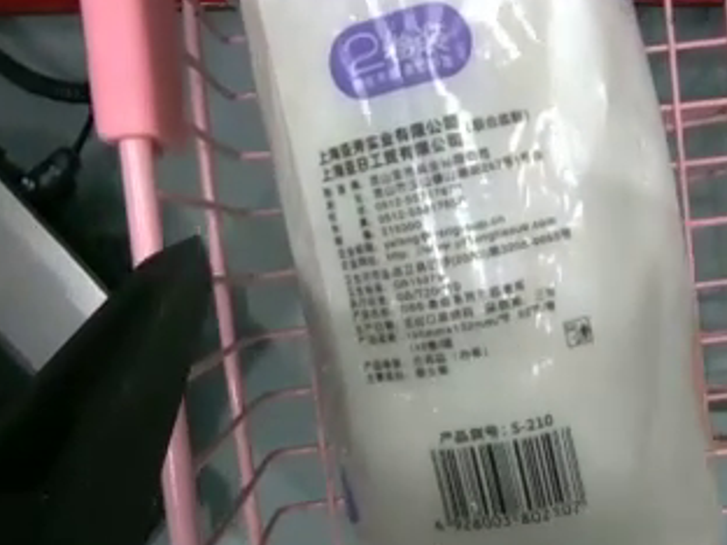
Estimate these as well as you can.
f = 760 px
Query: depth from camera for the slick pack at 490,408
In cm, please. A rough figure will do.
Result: About 14cm.
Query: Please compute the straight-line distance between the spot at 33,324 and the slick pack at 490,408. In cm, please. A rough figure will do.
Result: About 60cm.
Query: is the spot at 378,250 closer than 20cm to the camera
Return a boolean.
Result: True
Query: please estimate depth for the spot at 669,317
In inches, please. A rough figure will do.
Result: About 6in.
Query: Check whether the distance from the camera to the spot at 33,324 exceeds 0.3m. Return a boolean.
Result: True
